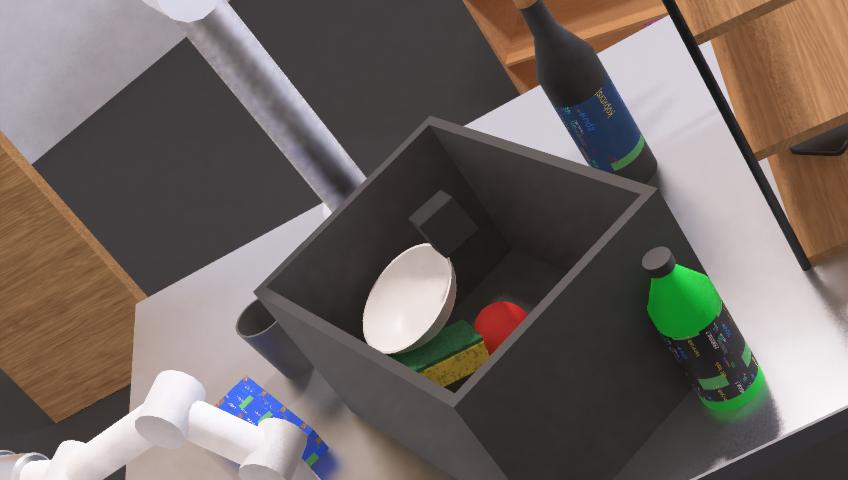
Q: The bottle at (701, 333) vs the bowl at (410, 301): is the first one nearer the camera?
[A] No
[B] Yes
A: B
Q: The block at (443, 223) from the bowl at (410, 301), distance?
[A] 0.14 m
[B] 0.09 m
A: A
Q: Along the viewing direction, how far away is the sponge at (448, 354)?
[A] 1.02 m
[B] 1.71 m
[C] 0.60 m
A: B
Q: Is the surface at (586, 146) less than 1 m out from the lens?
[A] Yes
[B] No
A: B
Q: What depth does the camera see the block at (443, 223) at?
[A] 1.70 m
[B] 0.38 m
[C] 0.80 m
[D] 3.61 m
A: A
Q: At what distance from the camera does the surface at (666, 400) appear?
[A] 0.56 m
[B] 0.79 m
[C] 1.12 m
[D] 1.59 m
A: D
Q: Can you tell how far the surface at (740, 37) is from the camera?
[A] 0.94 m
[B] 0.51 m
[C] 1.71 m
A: C
